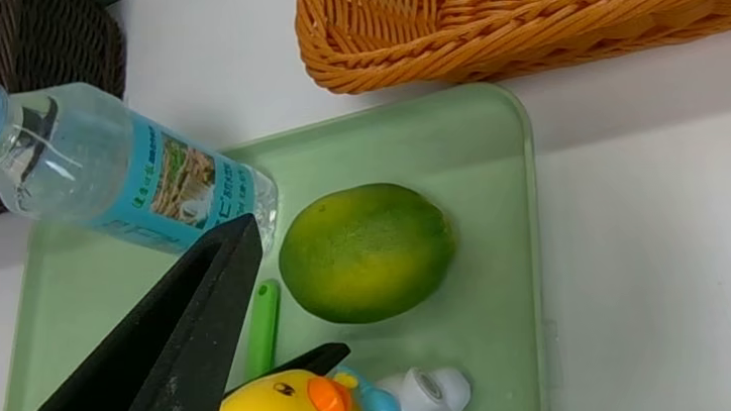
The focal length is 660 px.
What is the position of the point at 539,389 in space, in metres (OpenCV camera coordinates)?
(0.079, 0.083, 0.285)

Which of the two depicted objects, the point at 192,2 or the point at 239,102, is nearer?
the point at 239,102

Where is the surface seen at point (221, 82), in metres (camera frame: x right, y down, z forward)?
(-0.096, -0.083, 0.478)

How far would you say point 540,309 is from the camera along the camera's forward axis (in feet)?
0.98

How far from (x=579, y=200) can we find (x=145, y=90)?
0.34 m

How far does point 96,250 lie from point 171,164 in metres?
0.19

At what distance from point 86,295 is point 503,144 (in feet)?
1.02

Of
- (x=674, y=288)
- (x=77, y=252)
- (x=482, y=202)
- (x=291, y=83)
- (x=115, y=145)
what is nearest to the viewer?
(x=674, y=288)

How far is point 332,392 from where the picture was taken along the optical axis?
0.792 feet

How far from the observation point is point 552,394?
0.940ft

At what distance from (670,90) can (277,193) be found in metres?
0.23

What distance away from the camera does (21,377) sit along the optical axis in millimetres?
481

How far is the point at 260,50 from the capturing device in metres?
0.47

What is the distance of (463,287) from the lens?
330 mm

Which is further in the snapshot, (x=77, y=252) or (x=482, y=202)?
(x=77, y=252)

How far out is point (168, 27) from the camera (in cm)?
52.9

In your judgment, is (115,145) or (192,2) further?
(192,2)

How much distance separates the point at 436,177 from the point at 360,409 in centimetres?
14.2

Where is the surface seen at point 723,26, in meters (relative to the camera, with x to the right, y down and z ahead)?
(0.166, -0.083, 0.294)

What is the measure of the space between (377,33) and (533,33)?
10.6 centimetres

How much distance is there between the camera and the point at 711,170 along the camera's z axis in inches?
11.31

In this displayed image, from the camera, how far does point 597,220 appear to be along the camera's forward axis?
0.31 m

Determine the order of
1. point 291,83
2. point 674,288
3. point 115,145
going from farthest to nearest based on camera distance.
point 291,83
point 115,145
point 674,288
